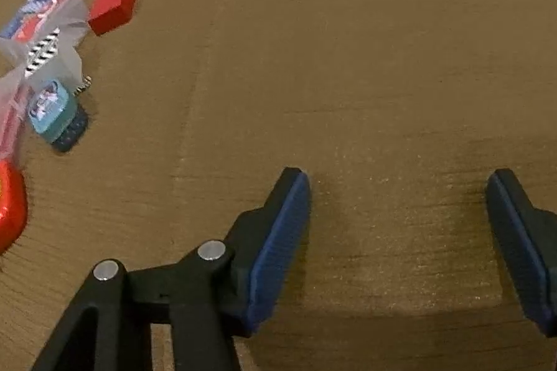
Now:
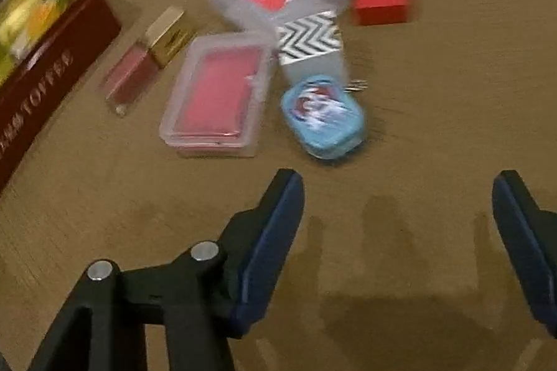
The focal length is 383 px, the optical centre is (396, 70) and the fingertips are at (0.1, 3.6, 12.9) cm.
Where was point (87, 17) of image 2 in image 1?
out of view
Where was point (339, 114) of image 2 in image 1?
[54, 102]
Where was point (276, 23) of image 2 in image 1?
[27, 50]
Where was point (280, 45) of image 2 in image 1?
[26, 65]
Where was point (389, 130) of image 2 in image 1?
[103, 110]
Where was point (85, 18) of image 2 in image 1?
out of view
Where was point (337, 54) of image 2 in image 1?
[56, 58]
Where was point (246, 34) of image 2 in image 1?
[15, 68]
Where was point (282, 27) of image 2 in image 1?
[30, 51]
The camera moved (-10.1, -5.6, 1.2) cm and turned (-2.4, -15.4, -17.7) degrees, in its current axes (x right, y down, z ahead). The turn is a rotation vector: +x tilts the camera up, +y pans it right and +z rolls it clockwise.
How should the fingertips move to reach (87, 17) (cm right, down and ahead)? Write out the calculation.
Match in image 1: out of view, so can't triangulate
Depth ≈ 21.9 cm
Right of the camera ≈ -23.6 cm
Down from the camera ≈ -4.0 cm
From the fingertips = (right, down, depth) − fingertips = (-23.6, -4.0, 21.9) − (0.1, 3.6, 12.9) = (-23.7, -7.6, 9.0) cm
Would closing now pinch that exact spot? no
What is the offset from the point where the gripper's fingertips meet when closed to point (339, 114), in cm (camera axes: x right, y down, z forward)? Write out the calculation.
Match in image 1: (54, 102)
Lens distortion: too large to triangulate
Depth ≈ 16.5 cm
Right of the camera = (x − centre x) × depth ÷ focal length = (339 − 396) × 16.5 ÷ 383 = -2.5 cm
Down from the camera = (y − centre y) × depth ÷ focal length = (114 − 70) × 16.5 ÷ 383 = 1.9 cm
From the fingertips = (right, down, depth) − fingertips = (-2.5, 1.9, 16.5) − (0.1, 3.6, 12.9) = (-2.6, -1.7, 3.6) cm
Would closing now pinch that exact spot? no
